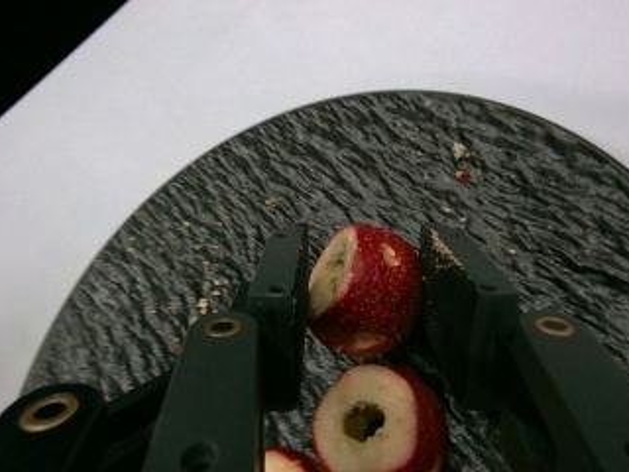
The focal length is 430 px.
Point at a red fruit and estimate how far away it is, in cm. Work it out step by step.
Location: (366, 280)
Opposite edges: (365, 225), (365, 354)
Size in pixels = 354 - 225 = 129 px
True size: about 2.8 cm
Distance = focal length * true size / size in pixels = 430 * 2.8 / 129 = 9.3 cm
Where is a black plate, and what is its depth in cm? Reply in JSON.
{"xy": [346, 162], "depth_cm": 16.0}
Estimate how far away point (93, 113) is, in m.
0.311
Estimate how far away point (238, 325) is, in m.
0.069
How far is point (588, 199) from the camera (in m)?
0.111
